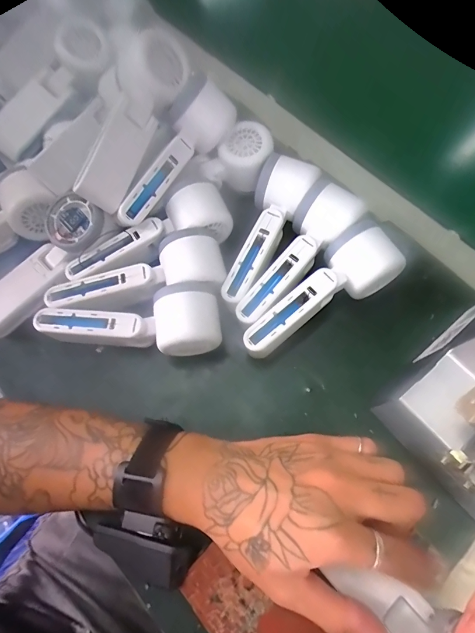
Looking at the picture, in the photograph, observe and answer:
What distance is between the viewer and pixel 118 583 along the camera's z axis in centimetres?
41.3

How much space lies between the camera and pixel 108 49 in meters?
0.41

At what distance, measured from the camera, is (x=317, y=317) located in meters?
0.36

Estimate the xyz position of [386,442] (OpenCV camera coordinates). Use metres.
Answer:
(0.130, 0.110, 0.320)

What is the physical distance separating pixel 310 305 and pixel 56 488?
0.790 ft

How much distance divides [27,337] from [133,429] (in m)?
0.17

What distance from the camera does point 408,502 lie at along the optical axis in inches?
8.70

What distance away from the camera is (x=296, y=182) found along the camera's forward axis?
0.36 meters

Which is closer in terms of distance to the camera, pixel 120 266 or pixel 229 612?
pixel 229 612

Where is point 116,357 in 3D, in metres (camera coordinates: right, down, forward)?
(-0.121, 0.041, 0.369)

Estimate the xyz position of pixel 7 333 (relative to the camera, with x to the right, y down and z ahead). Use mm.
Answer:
(-229, 17, 365)

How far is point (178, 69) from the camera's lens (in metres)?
0.34

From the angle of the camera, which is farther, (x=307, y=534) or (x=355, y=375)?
(x=355, y=375)

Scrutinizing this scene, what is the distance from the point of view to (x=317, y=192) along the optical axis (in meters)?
0.34

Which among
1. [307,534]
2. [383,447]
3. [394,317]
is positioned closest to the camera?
[307,534]

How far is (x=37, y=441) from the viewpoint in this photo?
0.27m

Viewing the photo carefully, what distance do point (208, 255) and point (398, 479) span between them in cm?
24.2

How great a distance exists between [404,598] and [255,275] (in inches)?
10.19

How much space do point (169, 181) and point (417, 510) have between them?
0.33 meters

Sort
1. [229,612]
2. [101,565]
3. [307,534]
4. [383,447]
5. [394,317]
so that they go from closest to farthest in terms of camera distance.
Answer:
[307,534] < [229,612] < [383,447] < [394,317] < [101,565]

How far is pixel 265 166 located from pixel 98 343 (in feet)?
0.77

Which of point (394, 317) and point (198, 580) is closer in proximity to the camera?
point (198, 580)

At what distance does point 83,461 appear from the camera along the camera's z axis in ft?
0.85
